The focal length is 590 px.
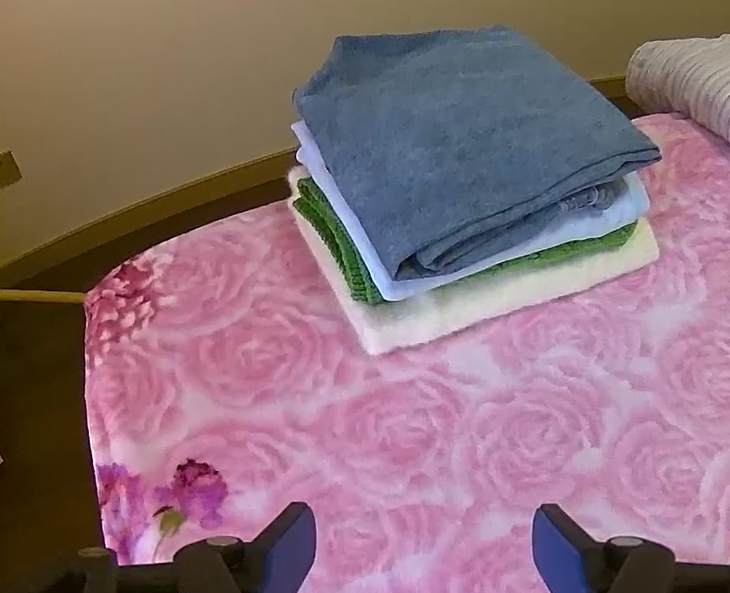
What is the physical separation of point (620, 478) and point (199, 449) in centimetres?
36.2

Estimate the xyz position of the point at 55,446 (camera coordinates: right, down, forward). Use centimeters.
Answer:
(-68.4, 30.0, 111.3)

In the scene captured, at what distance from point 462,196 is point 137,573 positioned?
1.251 ft

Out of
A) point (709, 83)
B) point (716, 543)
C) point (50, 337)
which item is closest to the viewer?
point (716, 543)

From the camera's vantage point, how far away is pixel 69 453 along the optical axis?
3.612 ft

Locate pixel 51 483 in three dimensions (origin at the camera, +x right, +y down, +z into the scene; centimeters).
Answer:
(-67.2, 36.4, 105.4)

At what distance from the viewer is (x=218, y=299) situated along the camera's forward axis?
1.892 feet

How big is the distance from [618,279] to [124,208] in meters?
1.357

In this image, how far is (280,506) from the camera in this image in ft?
1.441

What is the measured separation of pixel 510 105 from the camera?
48.5cm

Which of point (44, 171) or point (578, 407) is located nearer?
point (578, 407)

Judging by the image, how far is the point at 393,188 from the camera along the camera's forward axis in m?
0.444

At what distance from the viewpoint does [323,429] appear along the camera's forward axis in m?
0.482

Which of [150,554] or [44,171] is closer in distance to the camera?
[150,554]

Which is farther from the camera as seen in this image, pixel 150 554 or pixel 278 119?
pixel 278 119

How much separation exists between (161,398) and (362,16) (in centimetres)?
124.0

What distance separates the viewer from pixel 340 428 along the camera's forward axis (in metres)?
0.483

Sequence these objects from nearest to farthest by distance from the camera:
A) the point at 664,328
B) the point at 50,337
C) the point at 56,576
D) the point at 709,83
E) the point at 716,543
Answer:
1. the point at 56,576
2. the point at 716,543
3. the point at 664,328
4. the point at 709,83
5. the point at 50,337

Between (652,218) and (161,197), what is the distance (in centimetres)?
130.8

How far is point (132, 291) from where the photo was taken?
1.961 ft

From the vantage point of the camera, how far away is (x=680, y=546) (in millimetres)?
395

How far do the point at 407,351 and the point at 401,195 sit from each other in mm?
155

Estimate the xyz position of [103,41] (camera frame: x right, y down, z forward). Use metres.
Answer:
(-0.622, -0.614, 1.183)
